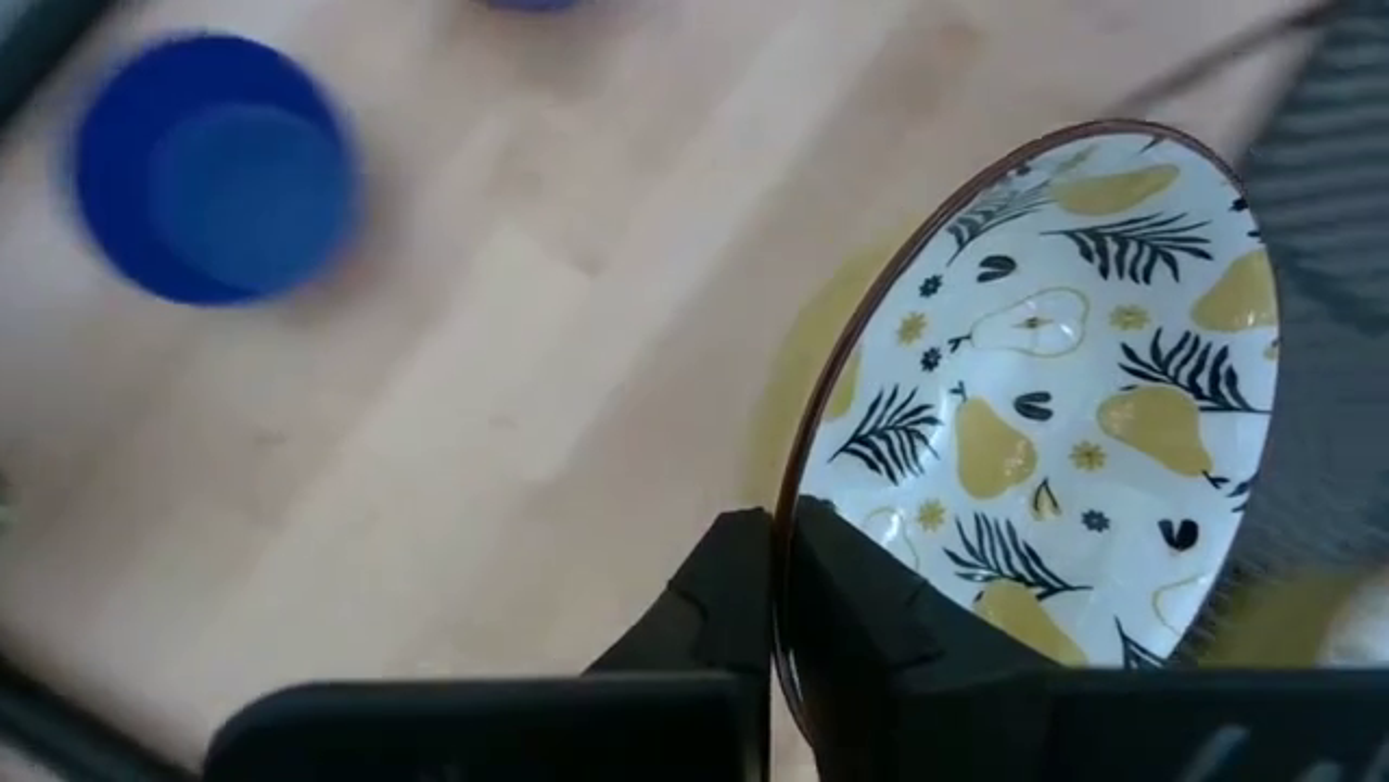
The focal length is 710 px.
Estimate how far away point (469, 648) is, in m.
0.36
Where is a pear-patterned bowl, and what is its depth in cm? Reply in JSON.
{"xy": [1034, 437], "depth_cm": 16.1}
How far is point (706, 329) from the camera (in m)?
0.38
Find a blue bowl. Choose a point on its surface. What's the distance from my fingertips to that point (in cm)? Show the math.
Where the fingertips would meet: pixel (765, 521), depth ~ 11.0 cm
Blue bowl: pixel (213, 159), depth ~ 34.2 cm
Forward = object depth - fingertip depth = 34.2 - 11.0 = 23.2 cm
Right of the fingertips ~ -25.0 cm
Down from the fingertips ~ -13.7 cm
Straight-line distance = sqrt(forward**2 + right**2 + down**2) = sqrt(23.2**2 + (-25.0)**2 + (-13.7)**2) = 36.8 cm
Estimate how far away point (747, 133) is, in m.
0.39
